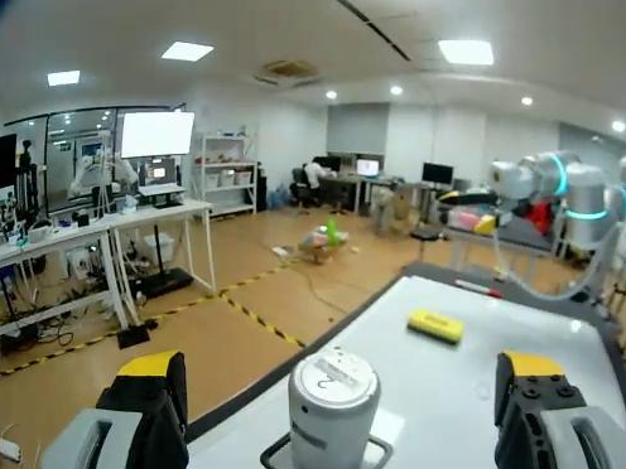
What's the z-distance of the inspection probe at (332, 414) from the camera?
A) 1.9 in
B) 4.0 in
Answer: B)
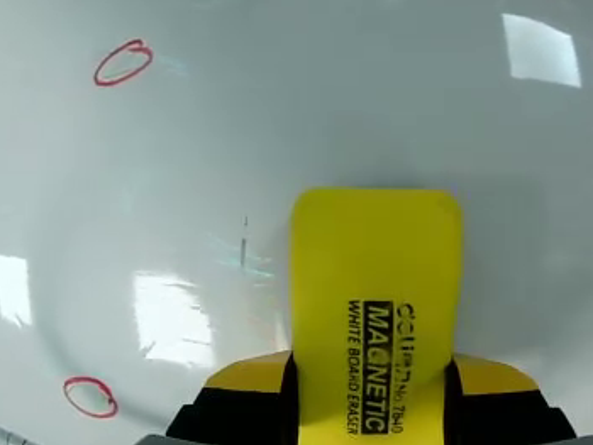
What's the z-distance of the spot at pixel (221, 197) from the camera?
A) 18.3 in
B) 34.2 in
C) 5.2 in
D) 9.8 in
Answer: C)
